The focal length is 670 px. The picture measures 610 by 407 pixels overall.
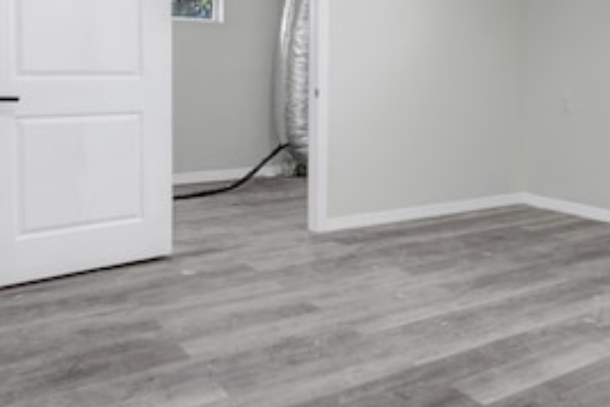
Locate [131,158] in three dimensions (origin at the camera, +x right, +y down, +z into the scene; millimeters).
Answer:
(-944, -285, 4224)

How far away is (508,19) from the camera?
5.46m

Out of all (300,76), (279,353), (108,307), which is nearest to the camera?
(279,353)

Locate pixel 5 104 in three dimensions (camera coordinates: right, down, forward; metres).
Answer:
(-1.45, -0.54, 3.84)

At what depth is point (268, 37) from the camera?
770cm

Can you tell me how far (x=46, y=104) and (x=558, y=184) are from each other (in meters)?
3.73

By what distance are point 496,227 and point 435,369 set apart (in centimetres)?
247

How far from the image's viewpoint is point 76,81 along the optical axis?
400cm

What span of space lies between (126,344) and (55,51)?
171 centimetres

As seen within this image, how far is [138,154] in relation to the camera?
4.24 metres

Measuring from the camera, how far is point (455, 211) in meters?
5.45

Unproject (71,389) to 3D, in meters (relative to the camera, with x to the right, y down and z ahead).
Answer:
(-0.76, 0.62, 2.73)

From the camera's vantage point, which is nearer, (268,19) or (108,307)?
(108,307)

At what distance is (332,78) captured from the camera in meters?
4.86

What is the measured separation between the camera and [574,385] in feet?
7.78

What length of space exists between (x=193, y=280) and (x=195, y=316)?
23.8 inches

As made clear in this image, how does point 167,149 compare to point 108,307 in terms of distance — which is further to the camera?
point 167,149

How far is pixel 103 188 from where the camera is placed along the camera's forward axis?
418 cm

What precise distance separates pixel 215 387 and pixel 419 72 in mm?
3259

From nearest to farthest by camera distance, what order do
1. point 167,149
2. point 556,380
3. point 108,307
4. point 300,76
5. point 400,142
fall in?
1. point 556,380
2. point 108,307
3. point 167,149
4. point 400,142
5. point 300,76

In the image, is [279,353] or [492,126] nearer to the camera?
[279,353]

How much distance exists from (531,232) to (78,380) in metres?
3.06

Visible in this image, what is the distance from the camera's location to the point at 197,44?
292 inches
